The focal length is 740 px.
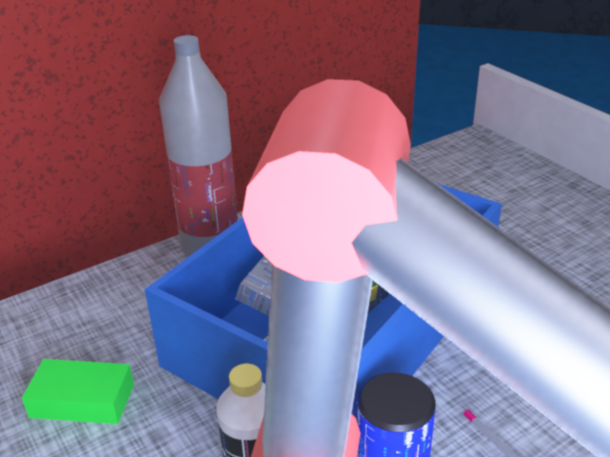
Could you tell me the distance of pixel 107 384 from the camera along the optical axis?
0.826 m

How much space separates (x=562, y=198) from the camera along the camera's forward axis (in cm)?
117.8

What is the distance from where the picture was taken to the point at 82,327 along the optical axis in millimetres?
954

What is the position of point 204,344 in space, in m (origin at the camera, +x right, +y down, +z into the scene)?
(-0.109, 0.126, 0.806)

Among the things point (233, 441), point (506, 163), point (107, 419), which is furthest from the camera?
point (506, 163)

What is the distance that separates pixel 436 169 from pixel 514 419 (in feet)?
1.801

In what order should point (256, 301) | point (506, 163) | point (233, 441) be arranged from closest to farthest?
point (233, 441)
point (256, 301)
point (506, 163)

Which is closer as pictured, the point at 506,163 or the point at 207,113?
the point at 207,113

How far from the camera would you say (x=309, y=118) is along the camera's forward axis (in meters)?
0.365

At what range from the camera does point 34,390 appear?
82.1 cm

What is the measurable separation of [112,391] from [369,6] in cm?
88.8

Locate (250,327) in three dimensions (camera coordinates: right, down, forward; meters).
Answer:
(-0.069, 0.126, 0.941)

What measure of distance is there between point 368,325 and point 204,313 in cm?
24.2

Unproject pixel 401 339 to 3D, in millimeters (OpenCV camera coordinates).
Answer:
(103, 119, 796)

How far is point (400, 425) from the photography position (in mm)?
670

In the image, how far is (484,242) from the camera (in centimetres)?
34.1

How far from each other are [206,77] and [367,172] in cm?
64.6

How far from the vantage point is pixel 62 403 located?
81.1cm

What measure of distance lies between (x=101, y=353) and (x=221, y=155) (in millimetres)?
298

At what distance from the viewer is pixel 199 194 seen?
1.003 metres

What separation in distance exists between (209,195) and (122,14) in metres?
0.339
